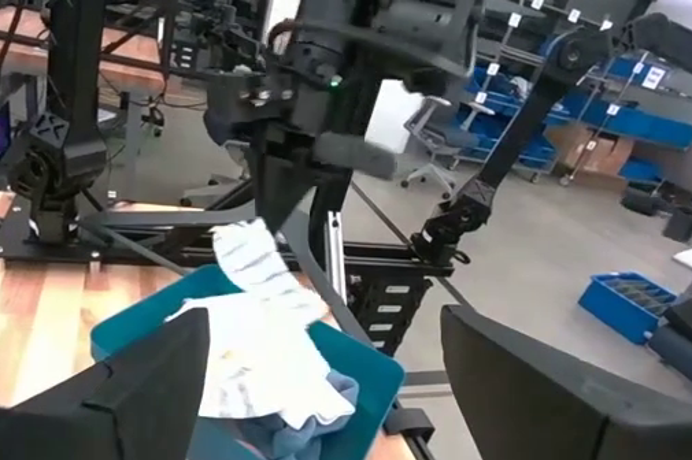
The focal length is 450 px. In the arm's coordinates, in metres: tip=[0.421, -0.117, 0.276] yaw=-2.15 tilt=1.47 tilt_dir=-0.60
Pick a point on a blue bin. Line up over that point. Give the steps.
Blue bin: at (208, 449)
Spot straight below the gripper: below the picture
Gap right in the picture: about -0.022 m
Gap up in the picture: about 0.163 m
Picture right, in the arm's axes = (cos(yaw), sin(yaw)) = (cos(-2.15), sin(-2.15)) = (-0.547, -0.837)
Picture up, in the arm's axes = (-sin(yaw), cos(yaw)) = (0.837, -0.547)
Move = gap right * picture right + gap up * picture up = -0.022 * (-0.547, -0.837) + 0.163 * (0.837, -0.547) = (0.148, -0.071) m
Goal = tip + move = (0.421, -0.117) + (0.148, -0.071) = (0.569, -0.188) m
Length of the move = sqrt(0.148^2 + (-0.071)^2) = 0.164 m
Lined up before moving (within 0.02 m)? 0.164 >= 0.02, so no
